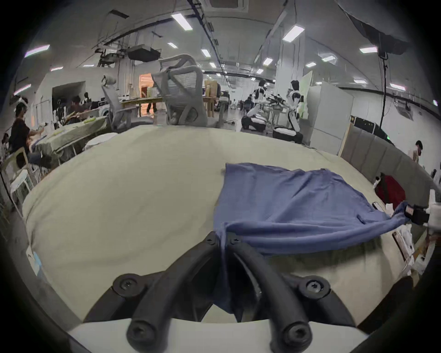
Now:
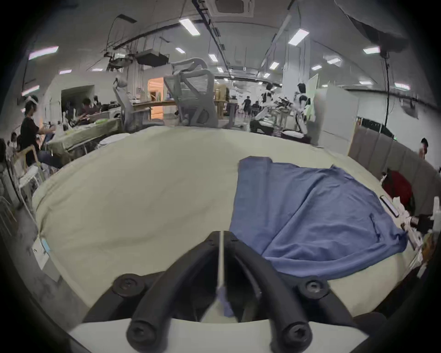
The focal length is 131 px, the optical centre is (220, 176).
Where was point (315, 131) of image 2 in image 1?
[307, 129]
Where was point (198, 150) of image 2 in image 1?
[183, 154]
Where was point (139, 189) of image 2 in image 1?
[120, 202]
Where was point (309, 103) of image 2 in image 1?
[302, 101]
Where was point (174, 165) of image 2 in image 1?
[156, 173]
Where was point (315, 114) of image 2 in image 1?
[308, 112]
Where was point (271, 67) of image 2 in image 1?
[264, 63]
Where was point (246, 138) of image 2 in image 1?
[235, 139]
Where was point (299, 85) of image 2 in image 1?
[292, 82]
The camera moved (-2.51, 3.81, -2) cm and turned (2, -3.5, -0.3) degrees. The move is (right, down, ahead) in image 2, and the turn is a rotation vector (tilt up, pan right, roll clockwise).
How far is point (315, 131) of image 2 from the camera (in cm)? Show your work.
Same point in image 1: (307, 129)
Lens distortion: too large to triangulate
Estimated depth ≈ 259.3 cm
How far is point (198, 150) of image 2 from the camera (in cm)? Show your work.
Same point in image 1: (183, 154)
Lens distortion: small
Corrected for the turn = (183, 154) rotated by (-2, 3.5, 0.3) degrees = (192, 159)
Shift in y = 159 - 150 = 9 px, too small to triangulate
Estimated depth ≈ 53.8 cm
